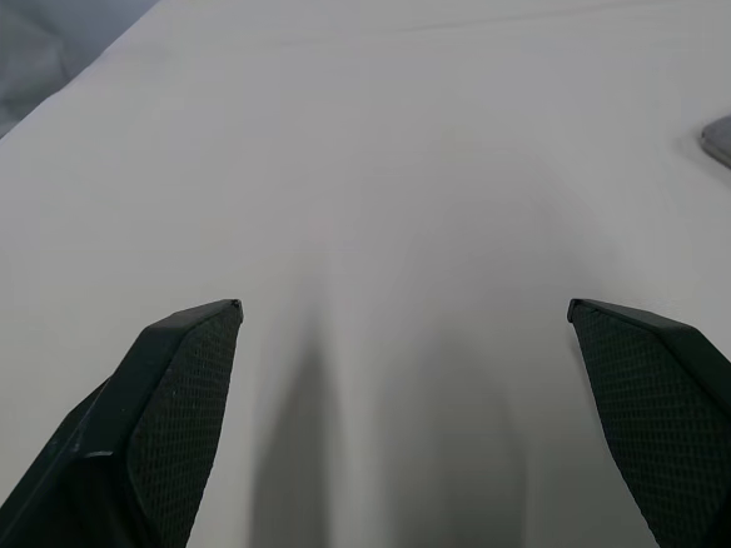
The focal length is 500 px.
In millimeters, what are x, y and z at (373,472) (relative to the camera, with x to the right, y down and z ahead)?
(2, 45, 110)

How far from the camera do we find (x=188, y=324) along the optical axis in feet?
0.254

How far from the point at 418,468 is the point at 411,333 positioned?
3.6cm

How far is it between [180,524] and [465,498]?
6.0cm

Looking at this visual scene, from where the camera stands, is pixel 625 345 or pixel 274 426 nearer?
pixel 625 345

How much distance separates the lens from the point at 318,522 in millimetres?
105

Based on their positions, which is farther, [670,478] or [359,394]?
[359,394]

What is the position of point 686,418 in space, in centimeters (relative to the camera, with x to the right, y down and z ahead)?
(4.3, 1.9, 6.6)

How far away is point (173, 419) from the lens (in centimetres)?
6.7

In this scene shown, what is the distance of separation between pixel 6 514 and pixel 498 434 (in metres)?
0.091

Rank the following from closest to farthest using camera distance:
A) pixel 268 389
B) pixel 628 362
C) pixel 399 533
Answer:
pixel 628 362 → pixel 399 533 → pixel 268 389

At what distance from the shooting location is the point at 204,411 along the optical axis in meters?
0.079

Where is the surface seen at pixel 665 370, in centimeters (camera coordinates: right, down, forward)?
(4.3, 1.4, 7.1)

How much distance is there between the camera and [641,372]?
77mm

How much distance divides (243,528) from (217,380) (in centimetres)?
4.2

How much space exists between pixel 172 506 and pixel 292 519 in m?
0.047

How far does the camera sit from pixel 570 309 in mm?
103

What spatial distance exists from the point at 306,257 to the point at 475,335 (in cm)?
5.9

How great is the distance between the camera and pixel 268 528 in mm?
106

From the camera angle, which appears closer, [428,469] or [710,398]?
[710,398]

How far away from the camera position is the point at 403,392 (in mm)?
122

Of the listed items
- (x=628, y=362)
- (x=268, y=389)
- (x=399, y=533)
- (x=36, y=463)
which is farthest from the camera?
(x=268, y=389)

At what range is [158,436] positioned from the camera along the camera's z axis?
0.206 feet
